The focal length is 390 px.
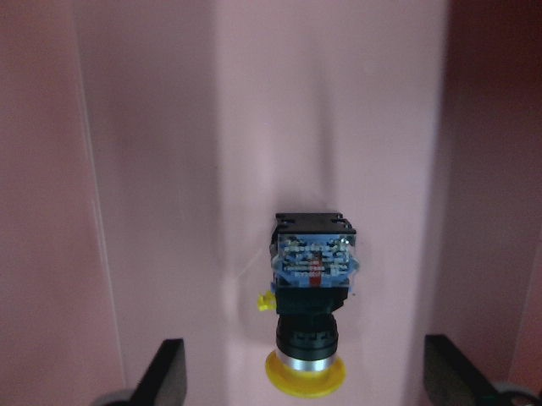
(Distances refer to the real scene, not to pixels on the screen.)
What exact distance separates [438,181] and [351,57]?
0.07 meters

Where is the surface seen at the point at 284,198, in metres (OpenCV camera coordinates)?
(0.006, -0.003, 0.185)

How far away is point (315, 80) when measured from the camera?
0.17 meters

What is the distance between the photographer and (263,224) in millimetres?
188

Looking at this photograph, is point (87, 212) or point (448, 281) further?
point (448, 281)

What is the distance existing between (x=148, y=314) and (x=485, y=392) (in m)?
0.15

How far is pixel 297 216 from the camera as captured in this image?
184 mm

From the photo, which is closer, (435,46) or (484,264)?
(435,46)

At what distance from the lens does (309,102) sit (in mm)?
172

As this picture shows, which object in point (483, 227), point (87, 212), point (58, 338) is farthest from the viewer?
point (483, 227)

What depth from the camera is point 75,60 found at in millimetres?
158

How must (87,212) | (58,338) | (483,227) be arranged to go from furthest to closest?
(483,227) > (87,212) > (58,338)

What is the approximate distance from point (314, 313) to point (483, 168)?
10.5 cm

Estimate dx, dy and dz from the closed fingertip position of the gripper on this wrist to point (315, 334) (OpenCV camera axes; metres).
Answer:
(0.007, 0.000, 0.014)

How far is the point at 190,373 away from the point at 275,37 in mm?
173

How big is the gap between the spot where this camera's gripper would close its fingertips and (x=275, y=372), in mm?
33

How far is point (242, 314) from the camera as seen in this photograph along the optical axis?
0.20 metres

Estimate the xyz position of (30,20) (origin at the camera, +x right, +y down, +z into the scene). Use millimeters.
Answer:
(-81, -62, 131)

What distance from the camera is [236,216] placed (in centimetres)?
18.6

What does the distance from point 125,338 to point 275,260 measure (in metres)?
0.10

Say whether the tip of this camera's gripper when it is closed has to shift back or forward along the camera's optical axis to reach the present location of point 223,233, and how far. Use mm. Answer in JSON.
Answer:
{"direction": "forward", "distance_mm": 28}

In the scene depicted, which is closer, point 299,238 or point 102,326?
point 299,238

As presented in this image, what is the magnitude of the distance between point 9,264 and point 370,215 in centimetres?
14.7

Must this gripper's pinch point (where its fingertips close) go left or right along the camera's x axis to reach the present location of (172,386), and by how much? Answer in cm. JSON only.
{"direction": "left", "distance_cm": 4.5}

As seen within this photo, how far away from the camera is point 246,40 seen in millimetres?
163

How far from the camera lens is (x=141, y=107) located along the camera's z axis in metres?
0.17

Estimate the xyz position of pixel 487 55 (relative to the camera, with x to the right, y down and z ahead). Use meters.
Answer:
(0.093, -0.065, 0.170)
